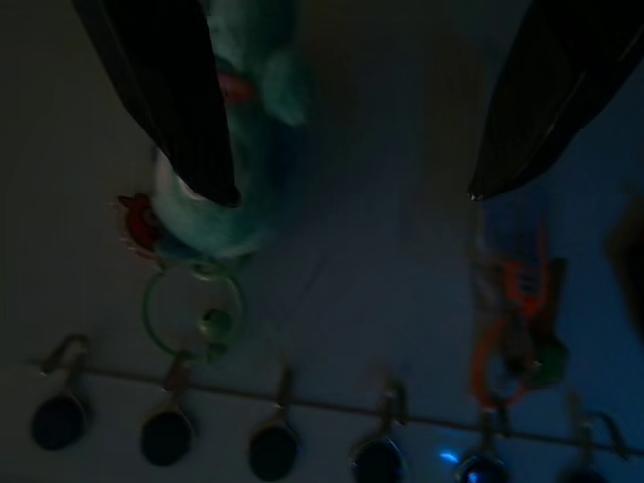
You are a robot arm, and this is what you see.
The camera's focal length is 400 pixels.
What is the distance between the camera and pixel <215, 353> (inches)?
7.7
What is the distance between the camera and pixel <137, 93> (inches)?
2.9
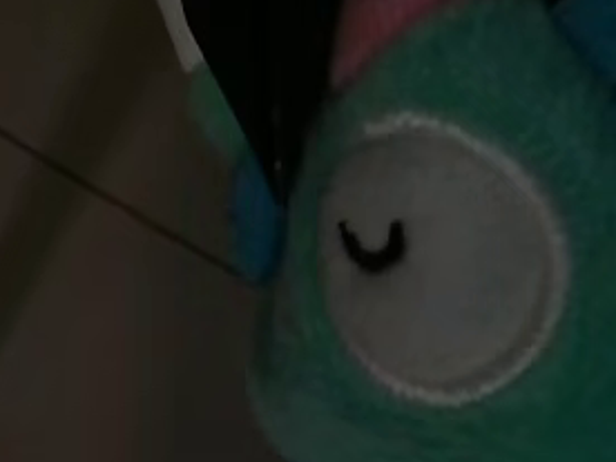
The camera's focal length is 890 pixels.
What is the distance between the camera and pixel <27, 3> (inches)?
27.3
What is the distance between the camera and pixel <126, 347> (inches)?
27.4
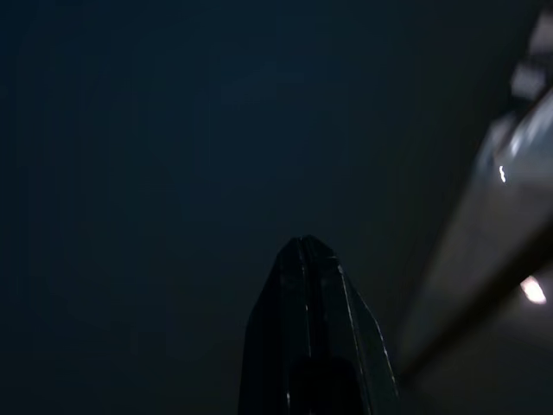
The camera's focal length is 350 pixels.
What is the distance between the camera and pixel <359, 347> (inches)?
2.7
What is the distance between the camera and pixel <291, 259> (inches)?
3.6
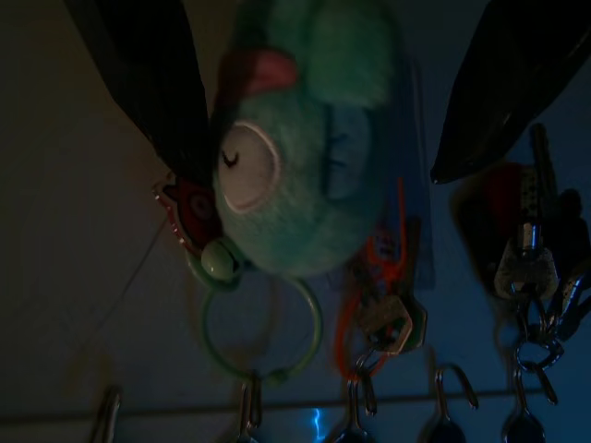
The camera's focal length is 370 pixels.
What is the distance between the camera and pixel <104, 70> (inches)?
2.8
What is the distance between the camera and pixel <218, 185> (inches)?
3.6
